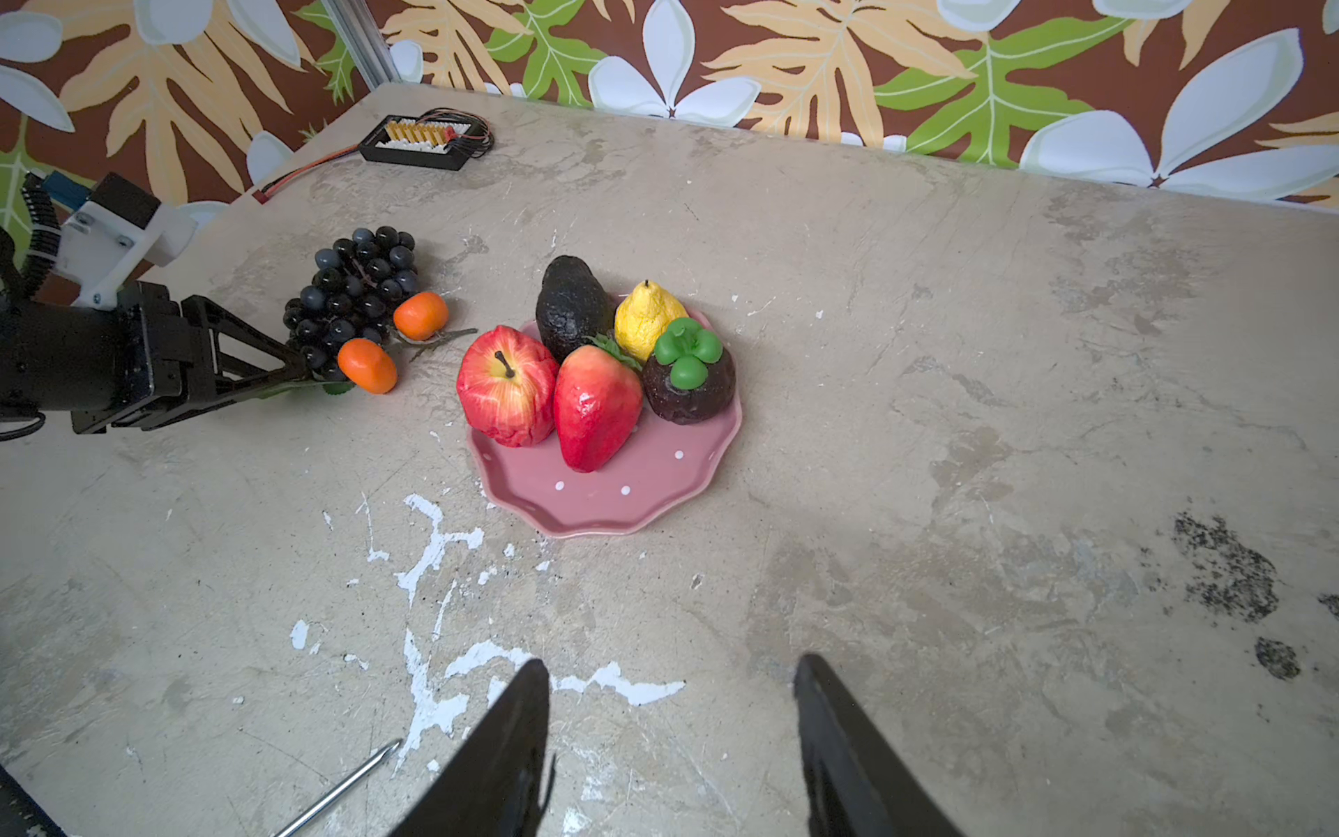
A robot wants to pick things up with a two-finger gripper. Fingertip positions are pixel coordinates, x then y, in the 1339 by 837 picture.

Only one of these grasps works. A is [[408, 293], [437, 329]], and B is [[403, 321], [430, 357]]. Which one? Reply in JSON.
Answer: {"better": "B", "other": "finger_hits_object"}

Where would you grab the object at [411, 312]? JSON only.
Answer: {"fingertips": [[404, 348], [457, 310]]}

